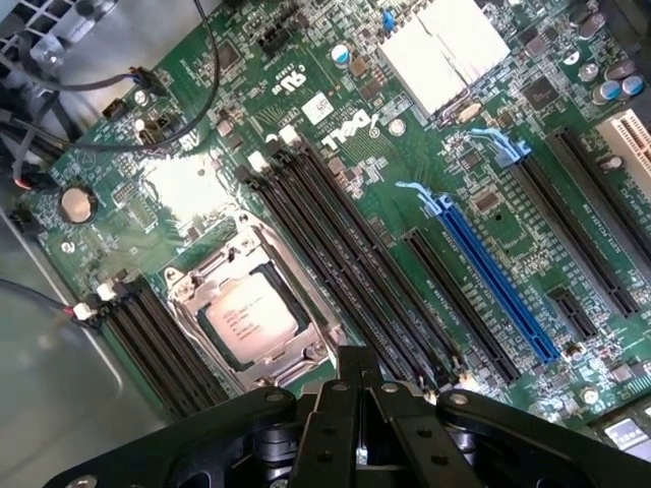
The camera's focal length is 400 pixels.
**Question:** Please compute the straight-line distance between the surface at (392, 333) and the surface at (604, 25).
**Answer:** 17.3 cm

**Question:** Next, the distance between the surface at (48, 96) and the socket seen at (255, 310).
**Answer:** 18.6 cm

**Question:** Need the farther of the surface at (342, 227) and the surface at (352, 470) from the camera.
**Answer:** the surface at (342, 227)

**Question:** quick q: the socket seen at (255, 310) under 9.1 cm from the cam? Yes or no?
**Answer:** no

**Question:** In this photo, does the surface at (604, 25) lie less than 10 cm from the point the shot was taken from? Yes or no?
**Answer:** no

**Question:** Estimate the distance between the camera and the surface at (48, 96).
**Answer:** 24.3 cm

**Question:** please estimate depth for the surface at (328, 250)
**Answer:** 20.8 cm

